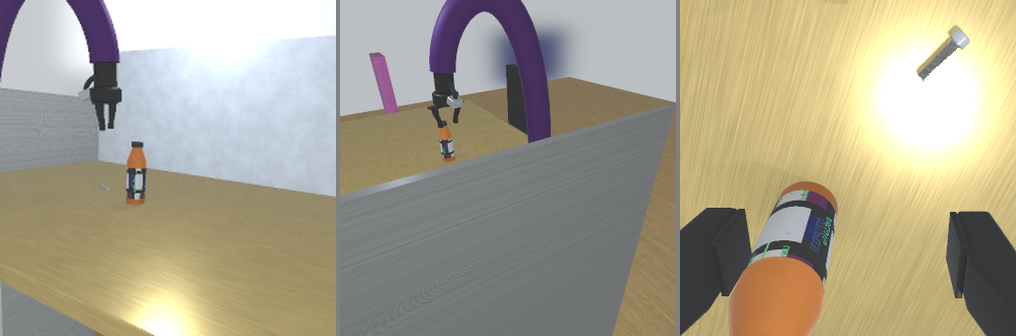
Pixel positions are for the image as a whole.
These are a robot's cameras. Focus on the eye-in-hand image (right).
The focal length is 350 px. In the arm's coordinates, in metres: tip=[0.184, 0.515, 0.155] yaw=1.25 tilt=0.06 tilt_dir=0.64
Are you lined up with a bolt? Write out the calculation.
Bolt: at (947, 51)
Going straight down, the gripper lands at: (864, 88)
Error right in the image ≈ 0.057 m
Error up in the image ≈ 0.027 m
Image right, in the arm's axes = (cos(yaw), sin(yaw)) = (cos(1.25), sin(1.25)) = (0.315, 0.949)
Image up, in the arm's axes = (-sin(yaw), cos(yaw)) = (-0.949, 0.315)
Move = error right × image right + error up × image up = 0.057 × (0.315, 0.949) + 0.027 × (-0.949, 0.315) = (-0.008, 0.063) m
Target = tip + move = (0.184, 0.515) + (-0.008, 0.063) = (0.176, 0.578) m
Length of the move = √((-0.008)² + 0.063²) = 0.064 m
Lined up (within 0.02 m)? 0.064 ≥ 0.02, so no
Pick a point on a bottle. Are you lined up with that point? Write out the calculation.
Bottle: at (778, 297)
Going straight down, the gripper lands at: (864, 88)
Error right in the image ≈ -0.042 m
Error up in the image ≈ -0.081 m
Image right, in the arm's axes = (cos(yaw), sin(yaw)) = (cos(1.25), sin(1.25)) = (0.315, 0.949)
Image up, in the arm's axes = (-sin(yaw), cos(yaw)) = (-0.949, 0.315)
Move = error right × image right + error up × image up = -0.042 × (0.315, 0.949) + (-0.081) × (-0.949, 0.315) = (0.064, -0.065) m
Target = tip + move = (0.184, 0.515) + (0.064, -0.065) = (0.248, 0.450) m
Length of the move = √(0.064² + (-0.065)²) = 0.091 m
Lined up (within 0.02 m)? 0.091 ≥ 0.02, so no
